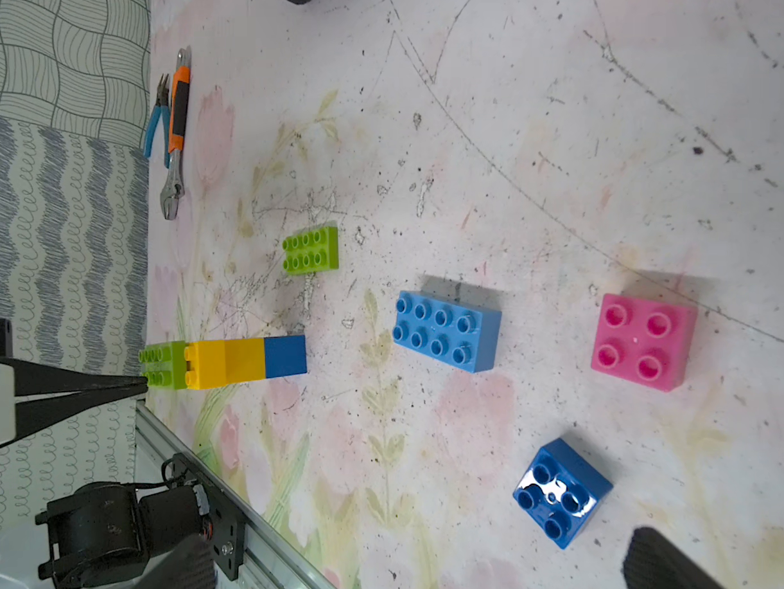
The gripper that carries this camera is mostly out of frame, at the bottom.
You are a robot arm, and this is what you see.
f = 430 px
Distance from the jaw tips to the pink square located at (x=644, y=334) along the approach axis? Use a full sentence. The pink square located at (x=644, y=334) lies ahead of the gripper tips, along the gripper axis, by 0.090m.
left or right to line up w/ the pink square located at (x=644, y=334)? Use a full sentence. To reach the pink square located at (x=644, y=334), the hand has to go right.
